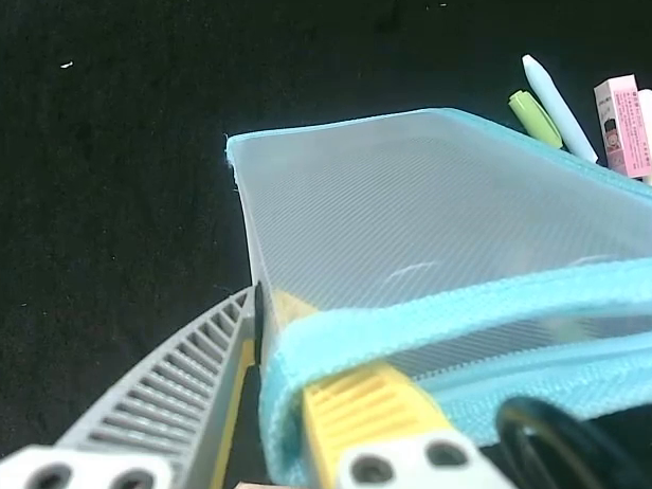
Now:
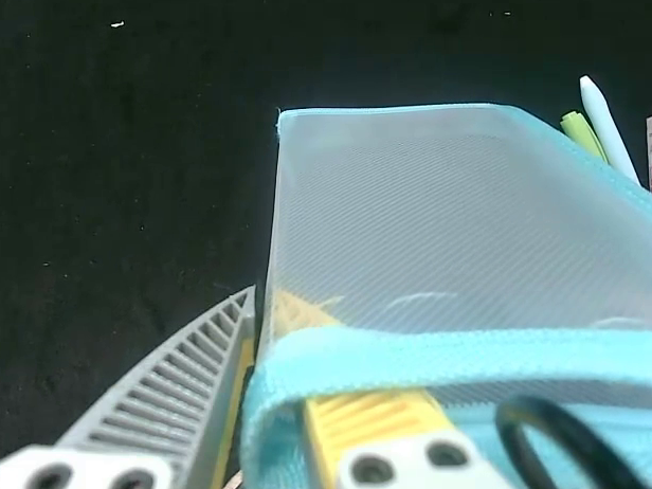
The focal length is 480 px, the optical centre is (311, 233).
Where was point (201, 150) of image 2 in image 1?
[161, 175]
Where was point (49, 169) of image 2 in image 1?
[17, 212]
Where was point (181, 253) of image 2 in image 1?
[153, 277]
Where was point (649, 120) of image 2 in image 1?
[596, 89]
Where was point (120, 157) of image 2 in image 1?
[83, 191]
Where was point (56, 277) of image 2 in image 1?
[35, 316]
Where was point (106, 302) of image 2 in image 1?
[86, 334]
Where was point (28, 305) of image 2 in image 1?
[11, 347]
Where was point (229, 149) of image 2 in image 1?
[188, 171]
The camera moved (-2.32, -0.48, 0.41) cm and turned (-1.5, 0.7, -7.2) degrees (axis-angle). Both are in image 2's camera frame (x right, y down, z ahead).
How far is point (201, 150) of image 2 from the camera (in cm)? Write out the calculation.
Same point in image 1: (161, 175)
Lens distortion: small
Corrected for the turn = (161, 175) rotated by (1.5, -0.7, 7.2) degrees = (163, 143)
Disparity in x = 163 − 201 = -38 px
Pixels from centre = 163 − 311 = -148 px
Depth = (focal length × move right − pixels from centre × move ahead) / disparity = (480 × (-2.32) − (-148) × 0.41) / (-38) = (-1113.6 − (-60.68)) / (-38) = -1052.92 / (-38) = 27.7 cm
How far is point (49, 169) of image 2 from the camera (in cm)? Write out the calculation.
Same point in image 1: (17, 212)
Lens distortion: small
Corrected for the turn = (17, 212) rotated by (1.5, -0.7, 7.2) degrees = (14, 162)
Disparity in x = 14 − 49 = -35 px
Pixels from centre = 14 − 311 = -297 px
Depth = (focal length × move right − pixels from centre × move ahead) / disparity = (480 × (-2.32) − (-297) × 0.41) / (-35) = (-1113.6 − (-121.77)) / (-35) = -991.83 / (-35) = 28.3 cm
